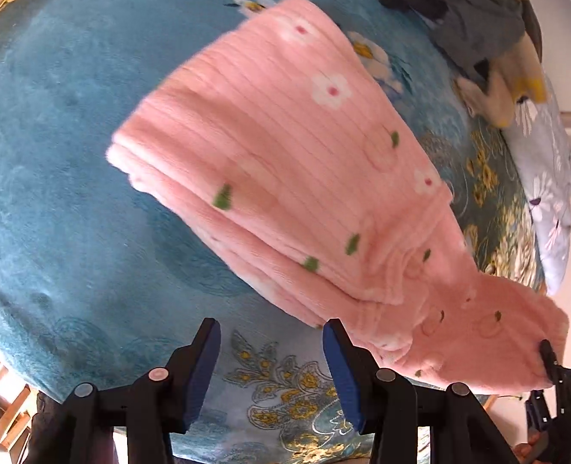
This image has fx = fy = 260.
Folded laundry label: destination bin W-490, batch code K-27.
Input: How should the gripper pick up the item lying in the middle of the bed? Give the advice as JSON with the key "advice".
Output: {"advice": "Pinch a thick fold gently and lift slowly so the soft fabric doesn't slip or snag."}
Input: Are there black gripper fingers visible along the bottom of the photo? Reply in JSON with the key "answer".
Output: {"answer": "yes"}
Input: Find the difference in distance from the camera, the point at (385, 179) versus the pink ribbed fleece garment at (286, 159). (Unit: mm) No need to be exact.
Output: 37
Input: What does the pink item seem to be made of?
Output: Soft, fleecy fabric
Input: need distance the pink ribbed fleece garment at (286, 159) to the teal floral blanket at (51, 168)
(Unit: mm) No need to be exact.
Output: 203
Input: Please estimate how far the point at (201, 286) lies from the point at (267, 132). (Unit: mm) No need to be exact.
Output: 133
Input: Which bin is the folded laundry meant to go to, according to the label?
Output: Bin W-490
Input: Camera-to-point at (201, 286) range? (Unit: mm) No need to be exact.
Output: 208
